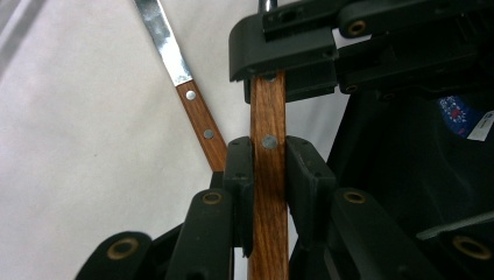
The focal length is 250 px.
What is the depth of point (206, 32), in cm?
17.6
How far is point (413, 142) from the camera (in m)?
0.211
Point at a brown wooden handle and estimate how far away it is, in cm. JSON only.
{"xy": [268, 259], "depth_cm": 8.5}
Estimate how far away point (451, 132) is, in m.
0.216
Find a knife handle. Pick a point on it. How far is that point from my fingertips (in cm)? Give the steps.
Where the fingertips would meet: pixel (268, 157), depth ~ 11.4 cm
Knife handle: pixel (207, 134), depth ~ 15.9 cm
Forward = object depth - fingertip depth = 15.9 - 11.4 = 4.5 cm
Right of the fingertips ~ -3.4 cm
Down from the fingertips ~ -1.1 cm
Distance = sqrt(forward**2 + right**2 + down**2) = sqrt(4.5**2 + (-3.4)**2 + (-1.1)**2) = 5.7 cm
